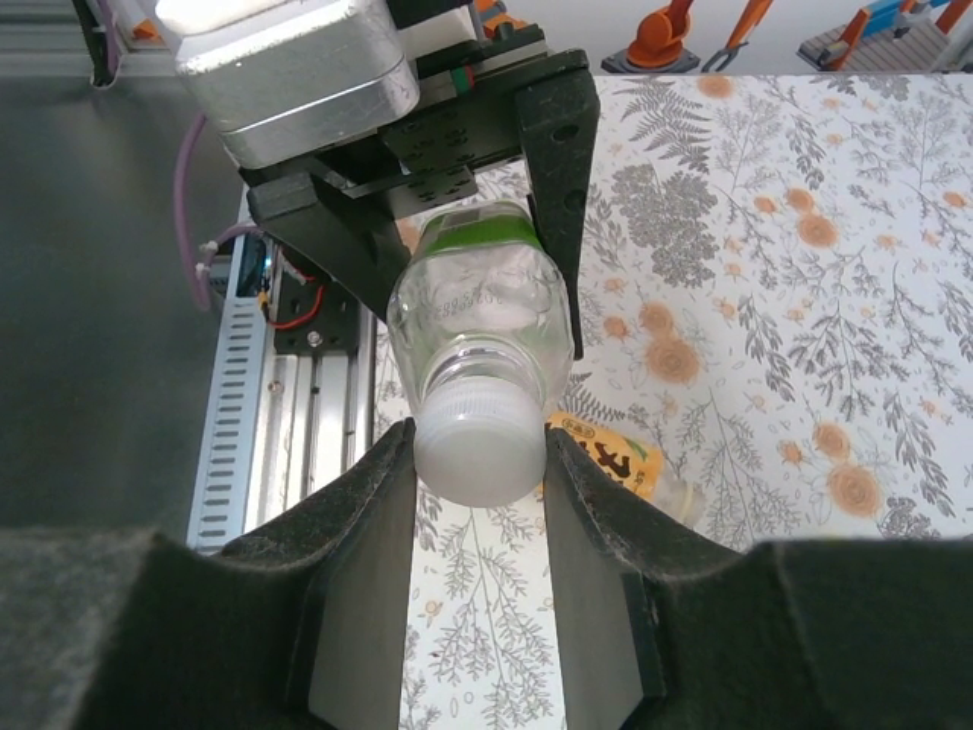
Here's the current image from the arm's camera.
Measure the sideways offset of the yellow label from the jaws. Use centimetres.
right: 10.0
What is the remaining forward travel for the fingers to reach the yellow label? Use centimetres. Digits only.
13.1
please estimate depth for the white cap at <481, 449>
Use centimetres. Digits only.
13.5
